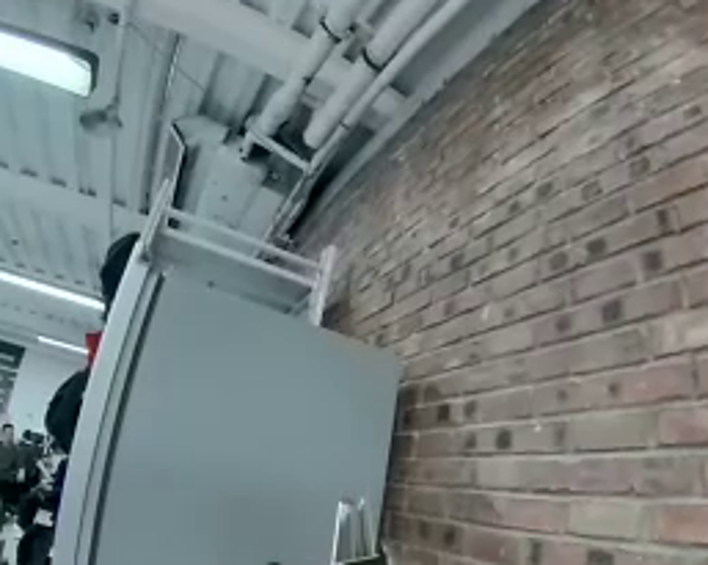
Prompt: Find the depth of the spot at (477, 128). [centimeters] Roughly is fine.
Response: Maybe 109 cm.

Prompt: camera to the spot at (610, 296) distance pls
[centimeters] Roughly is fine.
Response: 55 cm from the camera.

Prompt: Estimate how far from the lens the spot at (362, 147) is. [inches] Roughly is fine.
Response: About 78 in from the camera.

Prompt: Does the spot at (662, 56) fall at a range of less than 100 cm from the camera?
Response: Yes.

